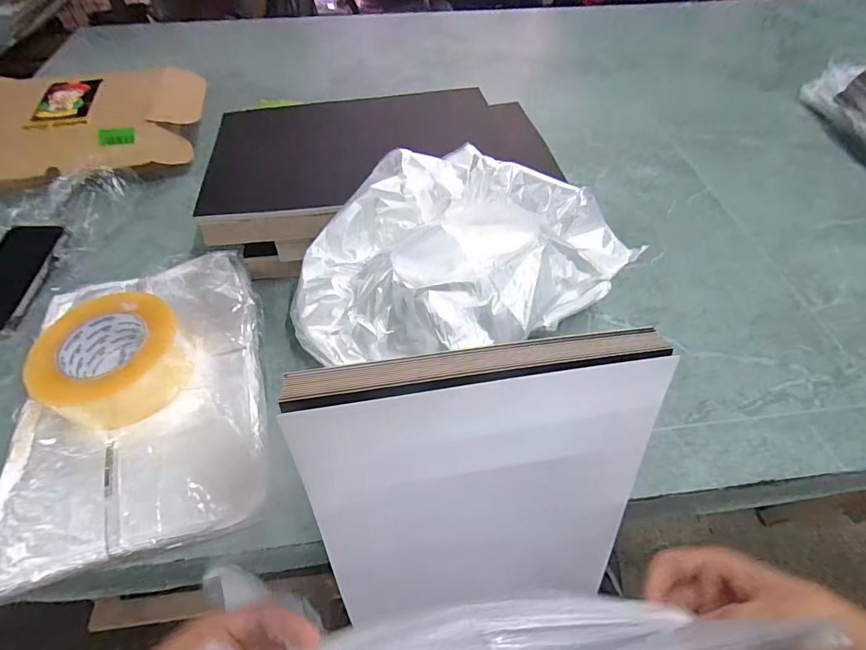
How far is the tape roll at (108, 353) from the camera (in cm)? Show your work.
Endpoints: (22, 368), (193, 367)
True span ≈ 16.8 cm
Span in pixels = √((193 − 22)² + (368 − 367)²) = 171 px
Focal length ≈ 430 px
Distance = focal length × true span ÷ span in pixels = 430 × 16.8 ÷ 171 = 42.2 cm
